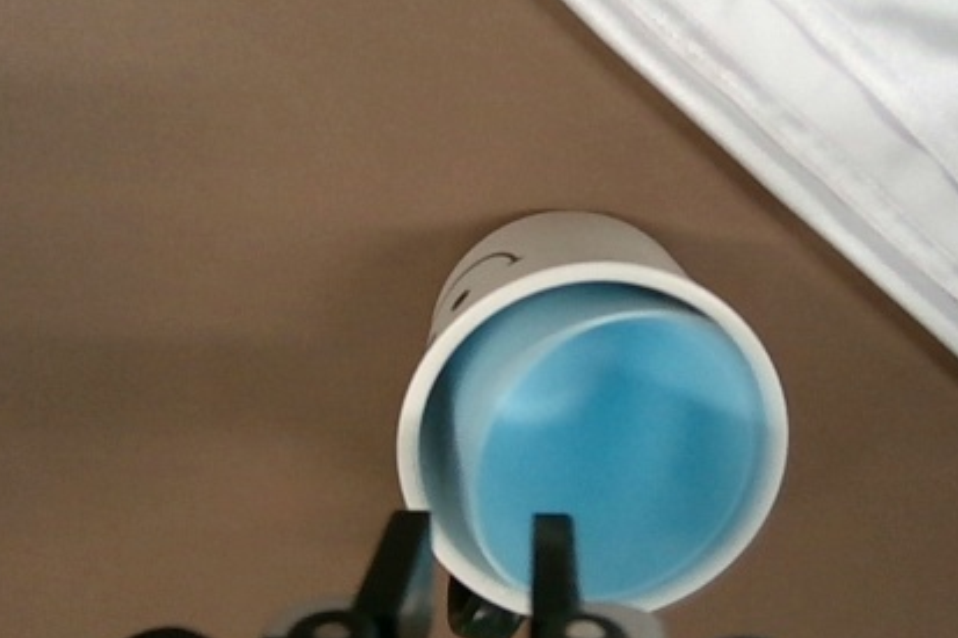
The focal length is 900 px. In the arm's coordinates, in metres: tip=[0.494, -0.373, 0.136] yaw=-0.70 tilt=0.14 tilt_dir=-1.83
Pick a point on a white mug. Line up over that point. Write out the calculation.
White mug: at (534, 249)
Spot straight below the gripper: (480, 452)
Offset right in the picture ~ 0.015 m
Offset up in the picture ~ 0.046 m
Picture right, in the arm's axes = (cos(yaw), sin(yaw)) = (cos(-0.70), sin(-0.70)) = (0.765, -0.644)
Picture up, in the arm's axes = (-sin(yaw), cos(yaw)) = (0.644, 0.765)
Move = offset right * picture right + offset up * picture up = 0.015 * (0.765, -0.644) + 0.046 * (0.644, 0.765) = (0.041, 0.026) m
Goal = tip + move = (0.494, -0.373) + (0.041, 0.026) = (0.535, -0.347) m
Distance to move = sqrt(0.041**2 + 0.026**2) = 0.049 m
Lined up before the move (within 0.02 m)? 0.049 >= 0.02, so no
